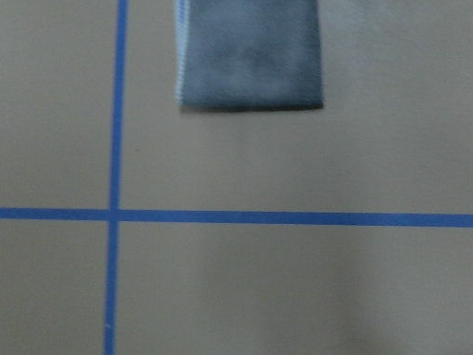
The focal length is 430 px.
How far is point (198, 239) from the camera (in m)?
0.38
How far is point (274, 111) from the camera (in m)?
0.38
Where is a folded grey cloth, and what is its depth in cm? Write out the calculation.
Position in the image: (247, 28)
Edge pixels: (176, 32), (318, 25)
Size in the image = √((318 − 176)² + (32 − 25)²) = 142 px
Real size ≈ 13.7 cm
Distance = focal length × real size / size in the image = 430 × 13.7 / 142 = 41.5 cm
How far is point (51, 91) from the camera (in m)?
0.44
